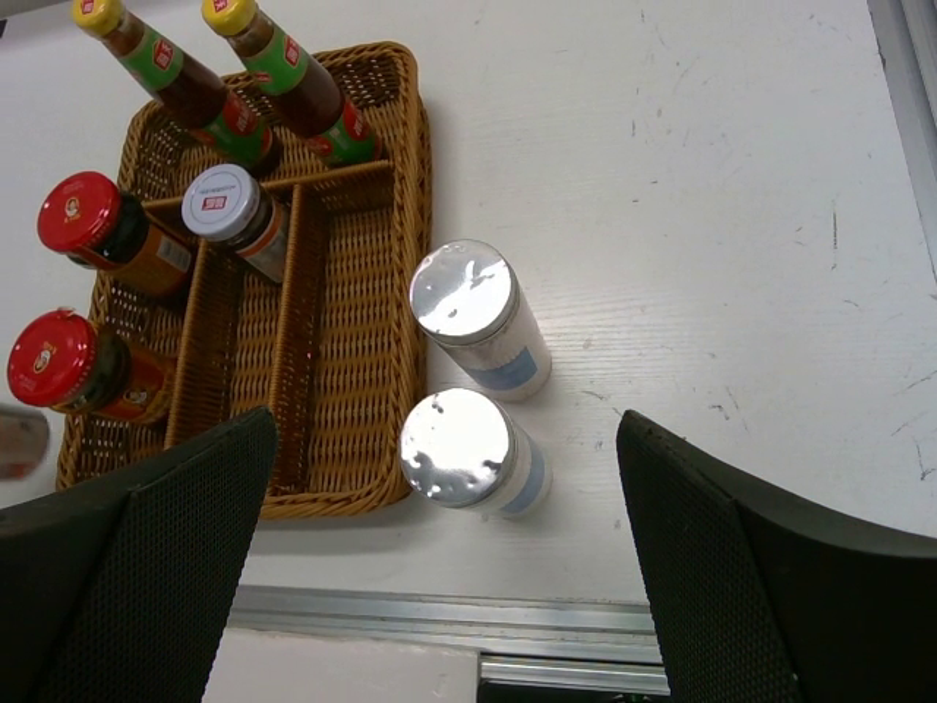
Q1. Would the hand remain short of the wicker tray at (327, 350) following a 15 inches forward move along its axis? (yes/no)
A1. no

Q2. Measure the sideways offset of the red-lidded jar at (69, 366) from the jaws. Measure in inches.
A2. 10.0 inches left or so.

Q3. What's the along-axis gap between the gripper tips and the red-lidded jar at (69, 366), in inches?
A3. About 5.7 inches along the axis.

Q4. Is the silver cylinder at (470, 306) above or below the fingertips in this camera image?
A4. The silver cylinder at (470, 306) appears above the fingertips in the camera image.

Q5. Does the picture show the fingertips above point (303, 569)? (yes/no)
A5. Yes.

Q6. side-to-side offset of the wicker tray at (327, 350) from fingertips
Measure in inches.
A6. 4.5 inches left, roughly.

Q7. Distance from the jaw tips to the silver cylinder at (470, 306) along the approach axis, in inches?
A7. That'd be 5.1 inches.

